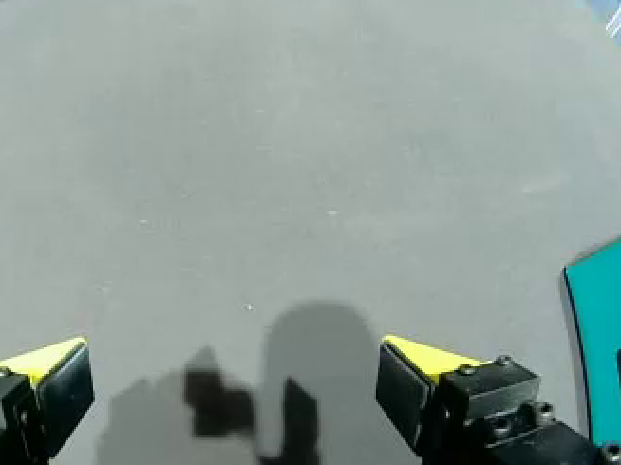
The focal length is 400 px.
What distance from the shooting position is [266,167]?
0.958 ft

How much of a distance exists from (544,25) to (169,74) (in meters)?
0.479

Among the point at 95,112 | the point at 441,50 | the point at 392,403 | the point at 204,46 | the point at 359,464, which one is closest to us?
the point at 392,403

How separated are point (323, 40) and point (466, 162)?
0.558 ft

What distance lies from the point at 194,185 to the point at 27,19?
1.005ft

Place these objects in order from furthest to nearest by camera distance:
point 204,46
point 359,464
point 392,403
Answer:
point 204,46 > point 359,464 > point 392,403

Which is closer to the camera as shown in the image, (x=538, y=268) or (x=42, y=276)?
(x=42, y=276)

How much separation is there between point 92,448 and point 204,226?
0.172 meters

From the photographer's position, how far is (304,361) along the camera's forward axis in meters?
0.248

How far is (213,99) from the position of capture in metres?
0.308

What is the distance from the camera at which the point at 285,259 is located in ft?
0.887

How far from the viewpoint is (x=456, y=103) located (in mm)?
342

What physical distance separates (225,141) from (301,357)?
0.549 feet

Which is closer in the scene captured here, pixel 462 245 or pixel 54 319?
pixel 54 319

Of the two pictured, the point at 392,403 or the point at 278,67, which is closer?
the point at 392,403

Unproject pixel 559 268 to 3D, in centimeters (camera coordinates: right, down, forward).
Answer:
(21.6, 3.4, 29.8)

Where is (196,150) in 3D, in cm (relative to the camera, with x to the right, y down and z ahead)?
(-8.5, -6.1, 28.9)

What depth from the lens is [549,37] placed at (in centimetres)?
41.8

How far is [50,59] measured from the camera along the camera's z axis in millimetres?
304

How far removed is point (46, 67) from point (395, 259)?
35.6 cm

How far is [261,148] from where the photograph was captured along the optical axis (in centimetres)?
29.7

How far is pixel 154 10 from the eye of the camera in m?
0.340

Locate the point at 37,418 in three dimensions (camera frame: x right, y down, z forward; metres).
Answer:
(-0.055, 0.042, 0.064)
